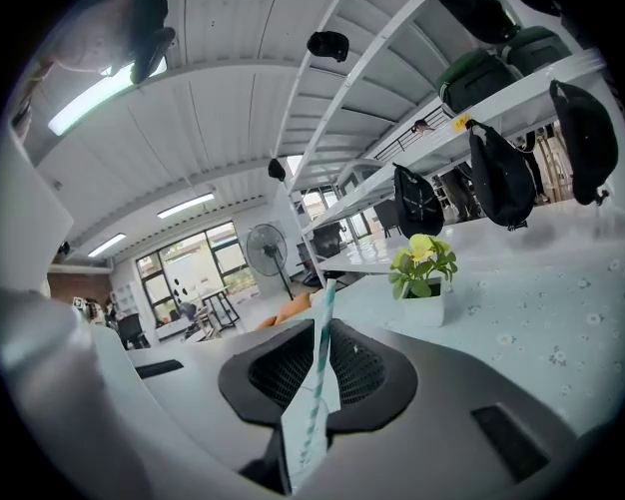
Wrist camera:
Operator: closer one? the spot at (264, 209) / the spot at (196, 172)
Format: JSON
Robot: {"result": "spot at (196, 172)"}
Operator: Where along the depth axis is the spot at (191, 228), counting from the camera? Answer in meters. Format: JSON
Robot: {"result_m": 3.75}
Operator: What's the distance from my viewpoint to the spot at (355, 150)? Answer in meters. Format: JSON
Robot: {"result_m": 1.06}
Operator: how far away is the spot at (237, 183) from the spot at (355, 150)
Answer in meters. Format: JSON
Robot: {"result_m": 3.18}
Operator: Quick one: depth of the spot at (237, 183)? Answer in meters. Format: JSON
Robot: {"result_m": 3.24}
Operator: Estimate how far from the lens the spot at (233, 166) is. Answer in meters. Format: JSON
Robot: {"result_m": 2.50}
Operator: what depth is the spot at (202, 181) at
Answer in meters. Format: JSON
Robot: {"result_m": 2.27}
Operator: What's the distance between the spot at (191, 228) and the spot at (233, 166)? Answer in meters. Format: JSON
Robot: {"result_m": 2.58}
